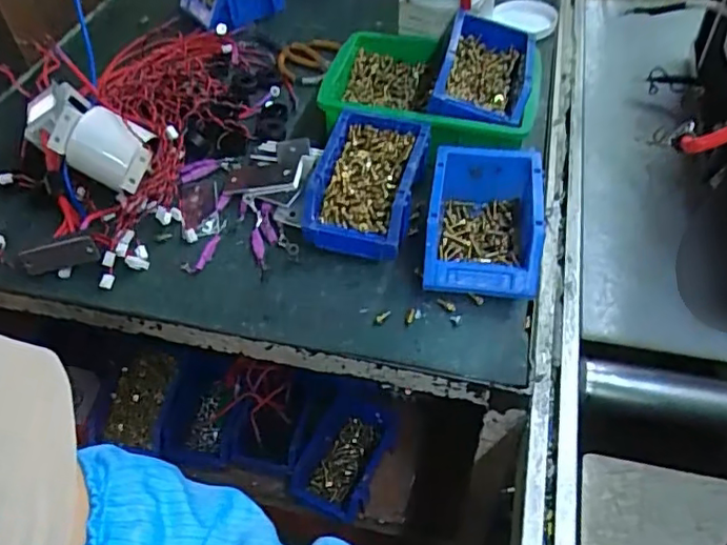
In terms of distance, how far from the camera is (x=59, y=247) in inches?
24.46

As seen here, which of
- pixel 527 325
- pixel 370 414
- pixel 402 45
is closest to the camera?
pixel 527 325

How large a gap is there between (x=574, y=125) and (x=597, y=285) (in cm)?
29.5

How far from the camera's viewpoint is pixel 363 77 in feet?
2.749

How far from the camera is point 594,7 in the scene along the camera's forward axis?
3.758ft

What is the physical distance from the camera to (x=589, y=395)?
0.593m

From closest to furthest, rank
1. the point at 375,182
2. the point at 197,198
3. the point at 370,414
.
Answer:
the point at 375,182 → the point at 197,198 → the point at 370,414

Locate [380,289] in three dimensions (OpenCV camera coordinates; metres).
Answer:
(0.017, 0.018, 0.632)

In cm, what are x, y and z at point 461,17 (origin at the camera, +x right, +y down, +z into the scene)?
(12.6, -32.9, 79.5)

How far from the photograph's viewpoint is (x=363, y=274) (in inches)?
25.38

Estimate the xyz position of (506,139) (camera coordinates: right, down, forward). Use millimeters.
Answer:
(157, -147, 679)

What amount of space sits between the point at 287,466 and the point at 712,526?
22.54 inches

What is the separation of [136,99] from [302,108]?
239 mm

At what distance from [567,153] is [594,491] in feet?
1.536

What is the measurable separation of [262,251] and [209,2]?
0.486 m

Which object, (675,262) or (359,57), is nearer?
(675,262)

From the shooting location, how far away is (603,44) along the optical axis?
3.244ft

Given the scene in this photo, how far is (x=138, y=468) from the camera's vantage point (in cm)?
29.6

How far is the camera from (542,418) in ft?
1.806

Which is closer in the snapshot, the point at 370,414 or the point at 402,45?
the point at 402,45

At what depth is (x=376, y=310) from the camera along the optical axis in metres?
0.611

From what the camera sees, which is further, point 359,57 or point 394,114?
point 359,57

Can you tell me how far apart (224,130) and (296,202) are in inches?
6.49
